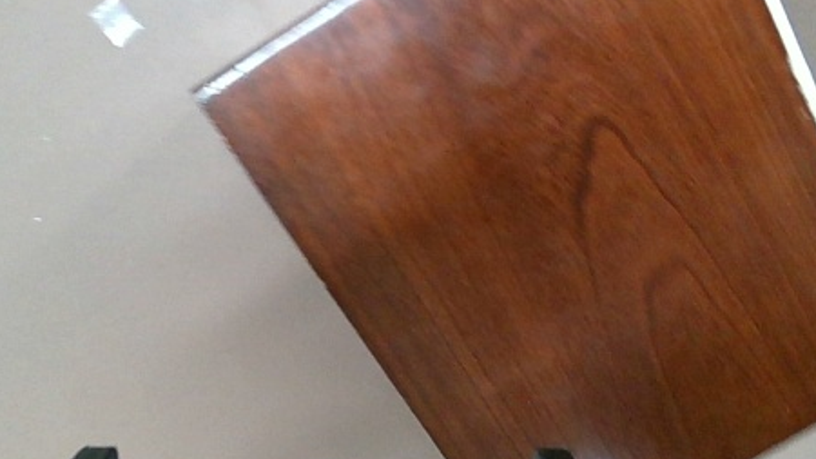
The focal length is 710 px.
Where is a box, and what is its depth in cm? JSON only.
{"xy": [584, 185], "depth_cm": 35.0}
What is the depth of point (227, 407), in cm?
59.8
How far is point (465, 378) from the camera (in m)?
0.372
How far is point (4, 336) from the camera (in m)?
0.568
